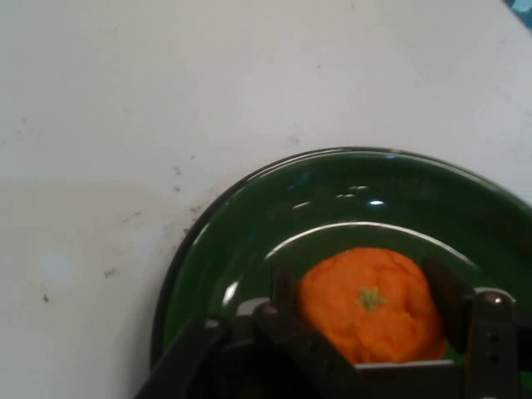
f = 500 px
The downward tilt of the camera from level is 51 degrees.
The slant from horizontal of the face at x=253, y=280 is 8 degrees.
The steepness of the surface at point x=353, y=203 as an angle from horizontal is 37 degrees.
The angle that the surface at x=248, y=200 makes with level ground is 52 degrees.
